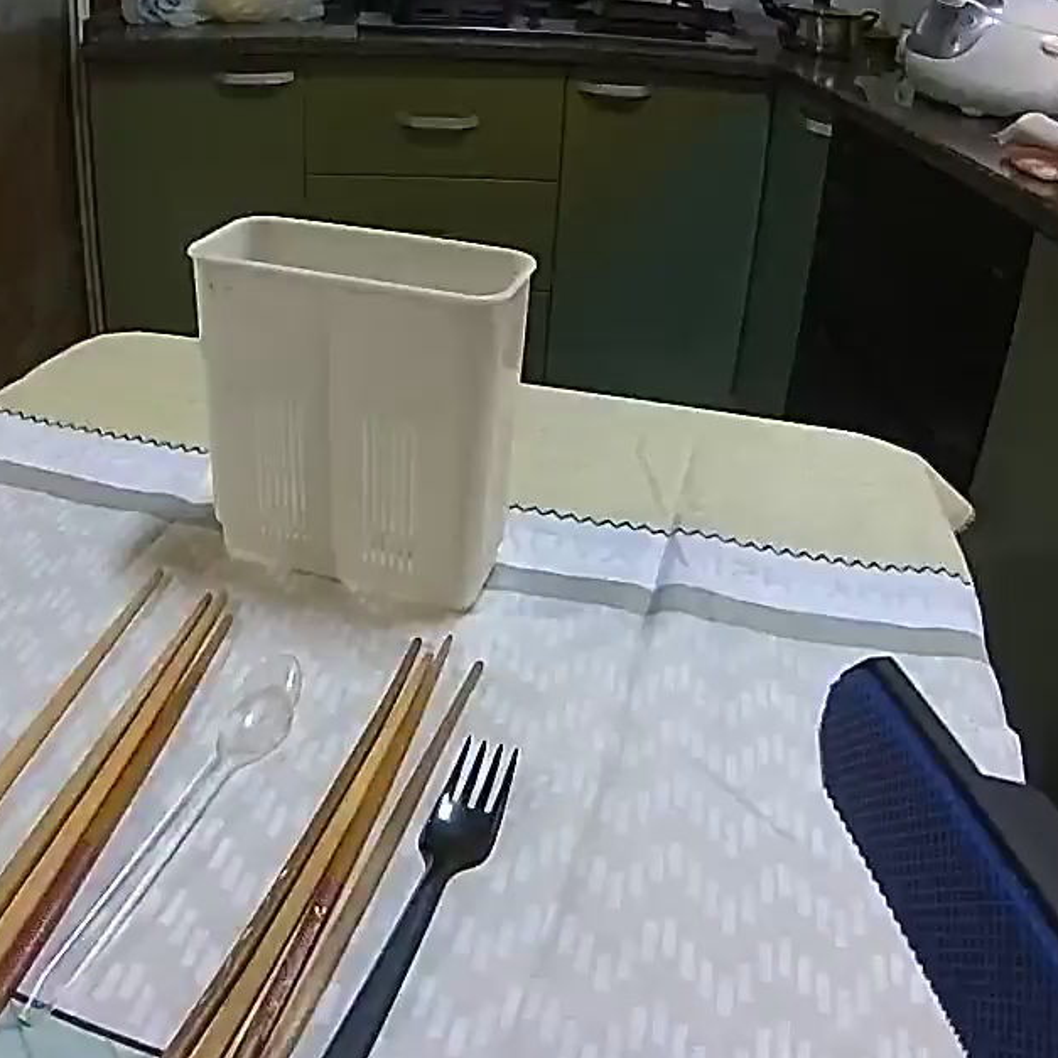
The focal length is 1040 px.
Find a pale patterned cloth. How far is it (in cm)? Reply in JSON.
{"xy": [667, 901], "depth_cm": 32.1}
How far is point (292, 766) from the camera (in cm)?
38.5
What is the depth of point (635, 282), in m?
1.962
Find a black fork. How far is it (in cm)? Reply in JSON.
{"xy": [422, 910], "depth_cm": 32.2}
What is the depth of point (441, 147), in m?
1.849
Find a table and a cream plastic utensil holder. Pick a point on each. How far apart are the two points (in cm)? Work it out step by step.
Table: at (734, 1003), depth ≈ 28.1 cm
Cream plastic utensil holder: at (363, 412), depth ≈ 43.9 cm
Offset in the image plane ≈ 22.5 cm
Depth offset = 43.9 - 28.1 = 15.8 cm
Distance = √(offset in the image plane² + depth offset²) = √(22.5² + 15.8²) = 27.5 cm
